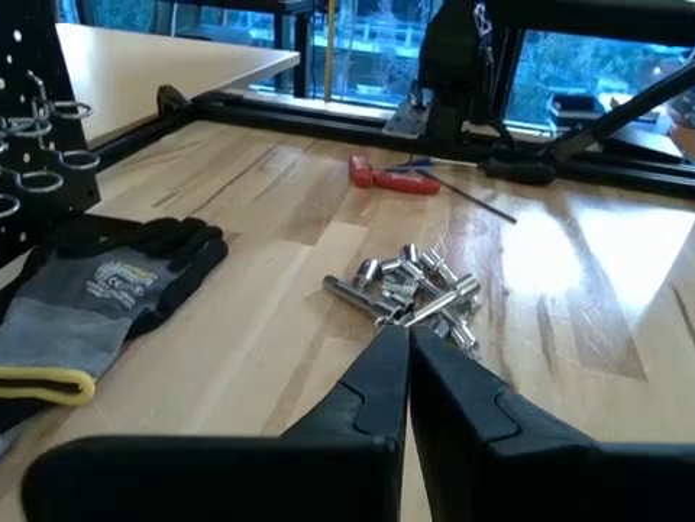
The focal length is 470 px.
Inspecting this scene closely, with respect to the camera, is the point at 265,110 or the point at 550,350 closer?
the point at 550,350

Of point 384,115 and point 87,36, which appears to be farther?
point 87,36

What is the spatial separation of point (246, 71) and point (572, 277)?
0.822m

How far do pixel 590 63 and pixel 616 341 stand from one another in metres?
3.452

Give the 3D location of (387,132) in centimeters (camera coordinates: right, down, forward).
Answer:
(5.5, -17.8, 65.1)

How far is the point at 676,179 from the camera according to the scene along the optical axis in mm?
587

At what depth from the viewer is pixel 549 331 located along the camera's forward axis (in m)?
0.348

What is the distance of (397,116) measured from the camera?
0.691 meters

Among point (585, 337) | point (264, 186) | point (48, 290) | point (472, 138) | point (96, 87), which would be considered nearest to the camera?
point (48, 290)

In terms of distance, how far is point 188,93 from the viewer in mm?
816

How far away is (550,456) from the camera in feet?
0.132

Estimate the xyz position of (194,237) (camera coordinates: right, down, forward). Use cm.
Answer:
(-12.7, -2.0, 39.2)

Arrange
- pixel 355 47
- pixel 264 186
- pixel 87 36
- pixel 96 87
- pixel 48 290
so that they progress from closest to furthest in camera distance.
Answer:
pixel 48 290
pixel 264 186
pixel 96 87
pixel 87 36
pixel 355 47

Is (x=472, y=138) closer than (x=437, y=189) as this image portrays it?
No

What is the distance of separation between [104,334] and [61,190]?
14.3 centimetres

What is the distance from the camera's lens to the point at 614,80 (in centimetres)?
313.2

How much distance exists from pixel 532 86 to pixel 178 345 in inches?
140.51

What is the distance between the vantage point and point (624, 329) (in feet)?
1.166

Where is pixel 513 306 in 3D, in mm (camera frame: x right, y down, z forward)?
(132, 36, 371)

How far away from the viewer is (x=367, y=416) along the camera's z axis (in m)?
0.064

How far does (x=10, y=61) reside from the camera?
1.018 ft

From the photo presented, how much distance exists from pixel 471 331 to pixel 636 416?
11.5 cm

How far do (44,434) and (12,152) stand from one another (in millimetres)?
188
